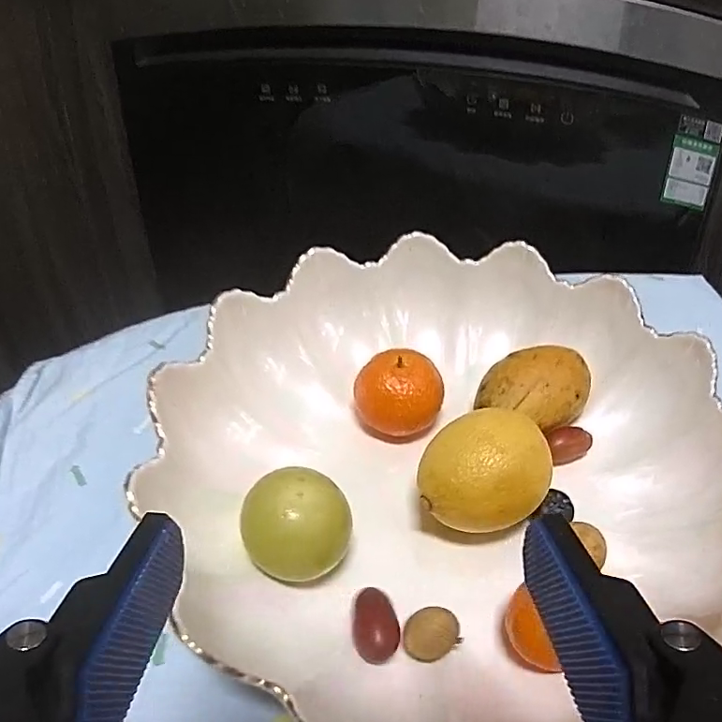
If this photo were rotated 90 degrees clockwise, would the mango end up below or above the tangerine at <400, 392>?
below
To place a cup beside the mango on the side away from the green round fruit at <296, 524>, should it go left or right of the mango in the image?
right
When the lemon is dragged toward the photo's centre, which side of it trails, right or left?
right
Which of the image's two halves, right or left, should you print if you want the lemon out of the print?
left
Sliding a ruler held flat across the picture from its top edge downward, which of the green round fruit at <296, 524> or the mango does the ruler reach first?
the mango
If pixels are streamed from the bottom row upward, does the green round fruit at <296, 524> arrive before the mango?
yes
